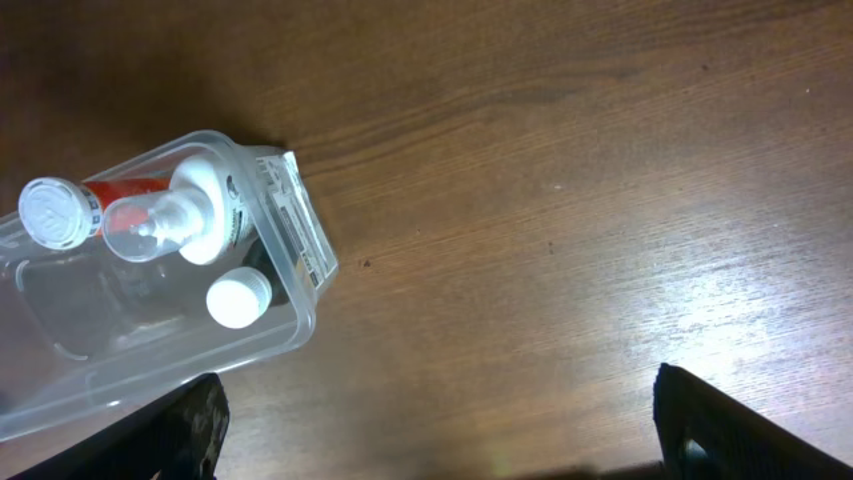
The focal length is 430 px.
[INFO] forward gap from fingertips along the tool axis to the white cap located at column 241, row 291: 12.5cm
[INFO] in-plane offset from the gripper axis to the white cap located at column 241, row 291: left: 9.7cm; down: 5.0cm
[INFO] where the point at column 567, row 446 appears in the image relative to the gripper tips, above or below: below
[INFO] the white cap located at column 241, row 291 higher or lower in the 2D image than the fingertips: higher
